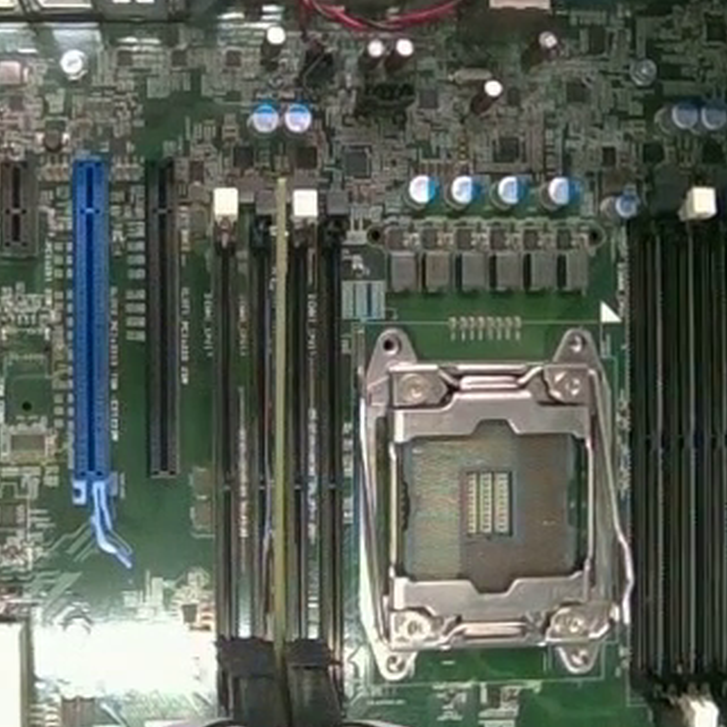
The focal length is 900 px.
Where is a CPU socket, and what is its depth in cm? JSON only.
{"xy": [494, 546], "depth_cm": 26.5}
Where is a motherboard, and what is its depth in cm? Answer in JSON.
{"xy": [127, 347], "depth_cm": 26.3}
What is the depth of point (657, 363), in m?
0.268
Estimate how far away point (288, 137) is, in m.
0.263
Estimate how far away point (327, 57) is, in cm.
24.8
